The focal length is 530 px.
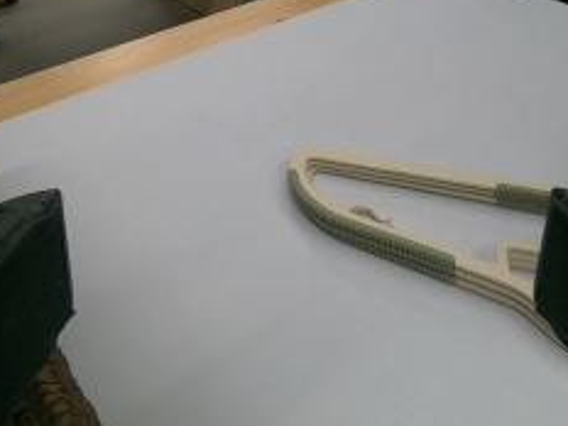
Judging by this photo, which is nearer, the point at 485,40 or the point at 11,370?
the point at 11,370

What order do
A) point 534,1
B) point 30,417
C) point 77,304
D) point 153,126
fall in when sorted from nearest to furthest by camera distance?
point 30,417 → point 77,304 → point 153,126 → point 534,1

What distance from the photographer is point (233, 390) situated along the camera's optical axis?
26.2cm

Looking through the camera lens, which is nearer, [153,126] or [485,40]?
[153,126]

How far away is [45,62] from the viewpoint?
1.64 m

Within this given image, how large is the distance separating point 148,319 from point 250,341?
57mm

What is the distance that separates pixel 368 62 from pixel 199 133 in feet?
0.61

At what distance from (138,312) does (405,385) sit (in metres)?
0.14

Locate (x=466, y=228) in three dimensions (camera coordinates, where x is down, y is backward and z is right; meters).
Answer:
(0.010, -0.345, 0.114)

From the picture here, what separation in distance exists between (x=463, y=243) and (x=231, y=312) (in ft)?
0.49

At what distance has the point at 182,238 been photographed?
330 mm

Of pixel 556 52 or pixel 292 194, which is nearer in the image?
pixel 292 194

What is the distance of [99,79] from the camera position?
1.615 ft

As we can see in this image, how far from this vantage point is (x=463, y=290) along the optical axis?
0.31 meters

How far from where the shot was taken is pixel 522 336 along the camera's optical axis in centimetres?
29.1

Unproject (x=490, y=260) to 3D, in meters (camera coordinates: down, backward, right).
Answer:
(0.028, -0.328, 0.123)

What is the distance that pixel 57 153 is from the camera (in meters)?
0.39

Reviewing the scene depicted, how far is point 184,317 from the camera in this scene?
0.29 meters

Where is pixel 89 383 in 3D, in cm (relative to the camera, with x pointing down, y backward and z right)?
(8.4, -26.1, -9.6)

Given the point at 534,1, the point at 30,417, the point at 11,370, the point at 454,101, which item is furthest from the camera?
the point at 534,1

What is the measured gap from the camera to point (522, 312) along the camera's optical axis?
300 millimetres

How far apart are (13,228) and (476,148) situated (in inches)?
14.89

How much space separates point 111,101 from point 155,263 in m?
0.18
